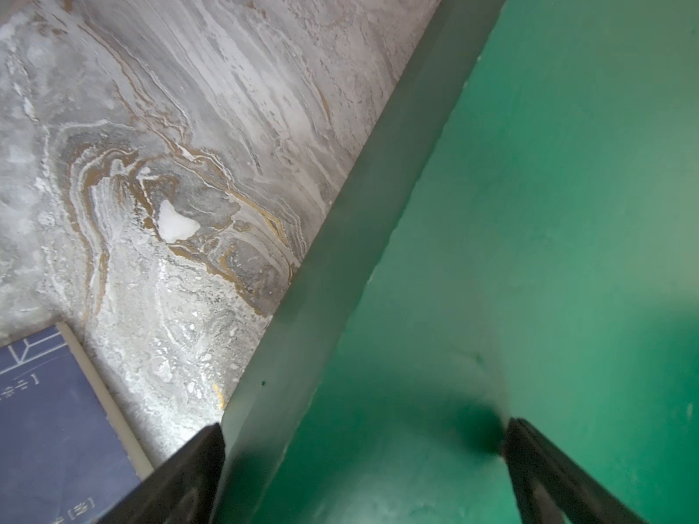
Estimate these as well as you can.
Q1. From point (50,487), how far is point (604,385)? [centimeters]
A1. Just about 23.8 cm.

Q2. Between point (226,46) and point (604,385), which is nearer the lens?
A2. It looks like point (604,385) is nearer.

Q3. When you look at this picture and think about how far things are from the camera, which would you say is nearer, point (374,109) or point (50,487)?
A3. I'd say point (50,487).

Q4. Does point (45,413) or point (388,27) sit farther from the camera?
A4. Point (388,27) is the more distant one.

